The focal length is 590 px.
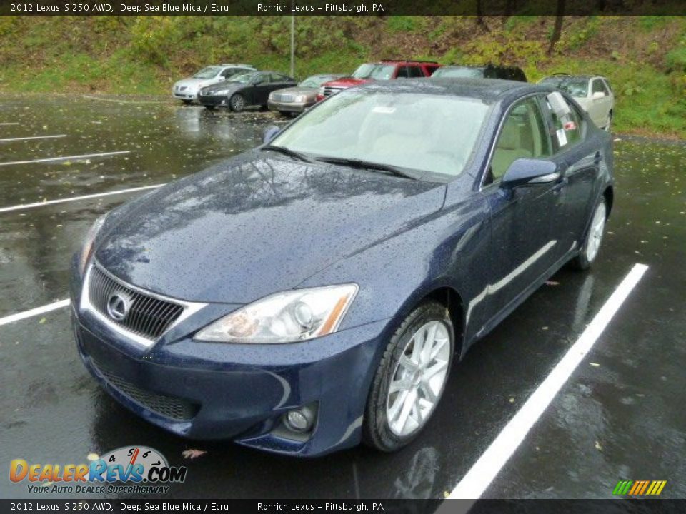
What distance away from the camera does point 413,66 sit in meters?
17.8

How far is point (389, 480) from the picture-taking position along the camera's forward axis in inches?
105

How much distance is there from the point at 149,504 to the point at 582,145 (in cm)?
397

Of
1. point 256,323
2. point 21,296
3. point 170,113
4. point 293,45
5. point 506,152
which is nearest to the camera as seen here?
point 256,323

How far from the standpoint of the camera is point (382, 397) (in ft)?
8.45

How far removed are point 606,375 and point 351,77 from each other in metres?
15.7

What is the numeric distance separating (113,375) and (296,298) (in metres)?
0.91

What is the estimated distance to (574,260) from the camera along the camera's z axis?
17.2 feet

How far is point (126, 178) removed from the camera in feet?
28.8

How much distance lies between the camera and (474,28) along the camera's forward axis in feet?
86.1

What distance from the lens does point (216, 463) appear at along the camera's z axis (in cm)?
273

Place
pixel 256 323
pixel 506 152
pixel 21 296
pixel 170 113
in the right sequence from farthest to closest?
pixel 170 113, pixel 21 296, pixel 506 152, pixel 256 323

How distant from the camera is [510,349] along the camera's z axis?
3.90m

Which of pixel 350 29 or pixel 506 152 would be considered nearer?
pixel 506 152

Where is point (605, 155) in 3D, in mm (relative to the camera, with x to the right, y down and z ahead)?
(2320, -893, 5207)

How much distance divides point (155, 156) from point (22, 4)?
25228 millimetres

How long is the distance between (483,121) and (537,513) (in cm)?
219

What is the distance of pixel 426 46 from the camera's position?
2684cm

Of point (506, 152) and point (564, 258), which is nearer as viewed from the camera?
point (506, 152)

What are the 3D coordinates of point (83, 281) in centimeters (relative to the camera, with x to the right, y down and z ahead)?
(-126, 12, 286)

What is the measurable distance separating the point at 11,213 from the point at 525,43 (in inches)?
847

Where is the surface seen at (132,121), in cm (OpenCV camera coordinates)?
(-556, -357, 1556)

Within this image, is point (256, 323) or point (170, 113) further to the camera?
point (170, 113)
